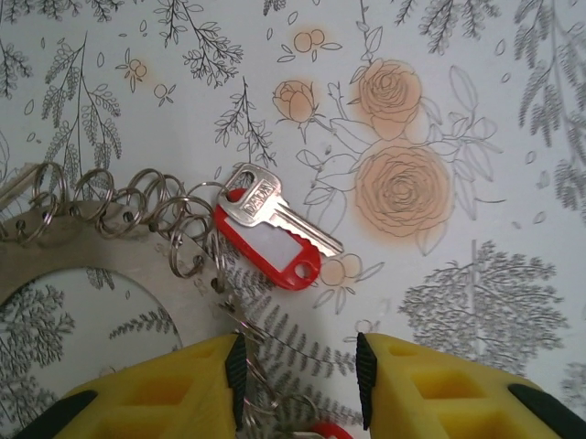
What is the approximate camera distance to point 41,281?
0.15 metres

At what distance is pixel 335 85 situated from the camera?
5.86 inches

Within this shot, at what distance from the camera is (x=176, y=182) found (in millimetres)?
148

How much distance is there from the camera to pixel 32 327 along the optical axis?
145 millimetres

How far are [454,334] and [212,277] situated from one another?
0.323 ft

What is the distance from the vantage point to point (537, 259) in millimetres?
141

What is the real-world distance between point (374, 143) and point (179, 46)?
9.4cm

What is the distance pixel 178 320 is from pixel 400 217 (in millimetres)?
99

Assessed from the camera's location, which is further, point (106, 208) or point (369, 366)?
point (106, 208)

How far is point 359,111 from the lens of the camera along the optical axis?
5.82 inches

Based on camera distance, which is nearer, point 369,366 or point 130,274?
point 369,366

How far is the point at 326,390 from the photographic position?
0.14 meters

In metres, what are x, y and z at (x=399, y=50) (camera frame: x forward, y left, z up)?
(0.149, -0.044, 0.071)

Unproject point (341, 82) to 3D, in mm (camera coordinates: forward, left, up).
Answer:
(149, -19, 58)

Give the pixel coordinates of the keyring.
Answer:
[82,251]

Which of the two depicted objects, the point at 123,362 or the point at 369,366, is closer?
the point at 369,366

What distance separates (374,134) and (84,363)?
151 mm

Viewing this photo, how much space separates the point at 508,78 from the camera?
0.15 metres
